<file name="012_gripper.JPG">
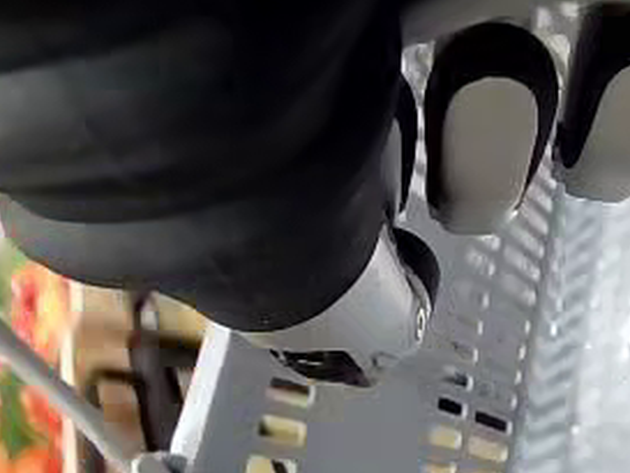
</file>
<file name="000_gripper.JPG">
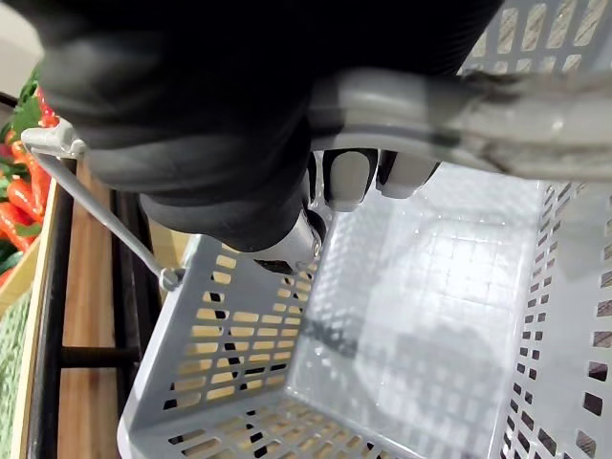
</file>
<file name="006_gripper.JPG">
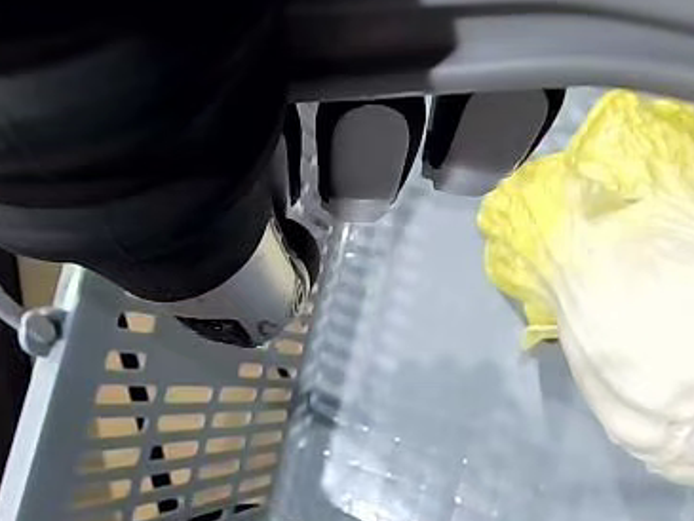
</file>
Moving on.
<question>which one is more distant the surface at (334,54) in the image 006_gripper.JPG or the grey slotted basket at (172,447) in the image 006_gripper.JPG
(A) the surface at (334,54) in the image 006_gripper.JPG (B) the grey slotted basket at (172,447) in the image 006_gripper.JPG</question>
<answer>(B)</answer>
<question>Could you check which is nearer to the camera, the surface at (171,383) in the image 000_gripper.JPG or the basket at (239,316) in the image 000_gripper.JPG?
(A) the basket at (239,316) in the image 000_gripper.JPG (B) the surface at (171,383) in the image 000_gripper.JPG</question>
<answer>(B)</answer>
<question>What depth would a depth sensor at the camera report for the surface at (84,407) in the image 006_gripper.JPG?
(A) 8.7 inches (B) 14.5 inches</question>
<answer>(A)</answer>
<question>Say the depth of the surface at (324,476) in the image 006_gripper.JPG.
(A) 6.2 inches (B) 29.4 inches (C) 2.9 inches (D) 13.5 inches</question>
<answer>(D)</answer>
